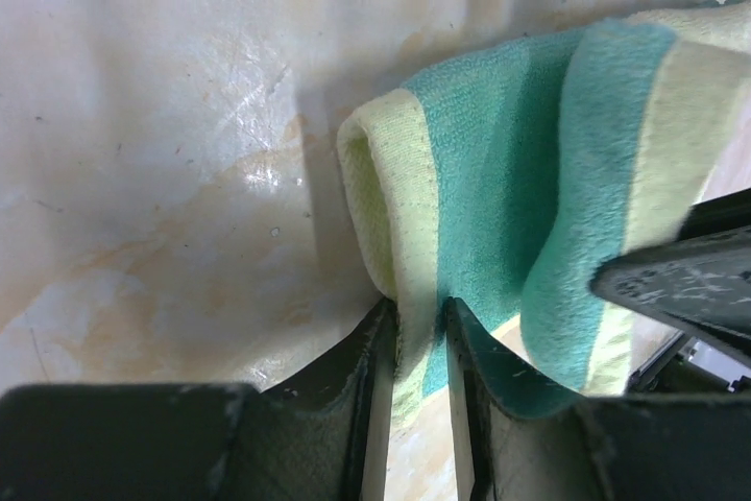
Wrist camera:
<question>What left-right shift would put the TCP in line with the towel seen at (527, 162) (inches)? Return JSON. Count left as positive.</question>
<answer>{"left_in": -1.3}</answer>
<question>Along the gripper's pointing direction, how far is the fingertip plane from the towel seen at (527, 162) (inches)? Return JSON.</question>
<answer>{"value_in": 1.1}</answer>
